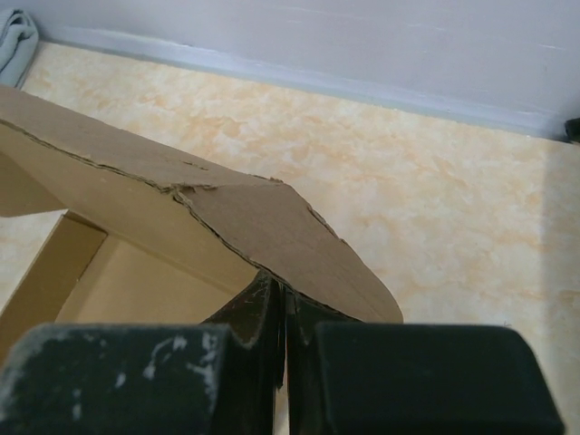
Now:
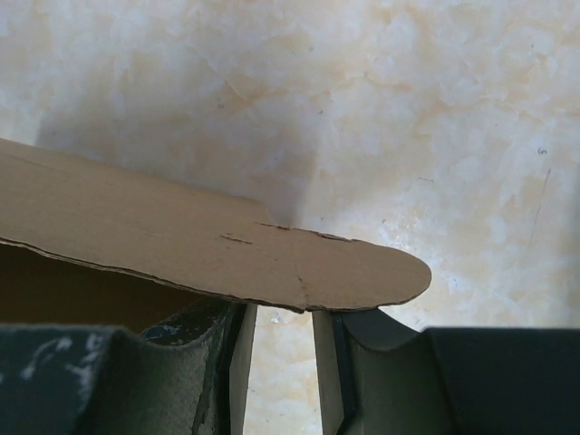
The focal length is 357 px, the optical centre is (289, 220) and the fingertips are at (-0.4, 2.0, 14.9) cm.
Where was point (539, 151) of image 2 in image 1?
[505, 324]
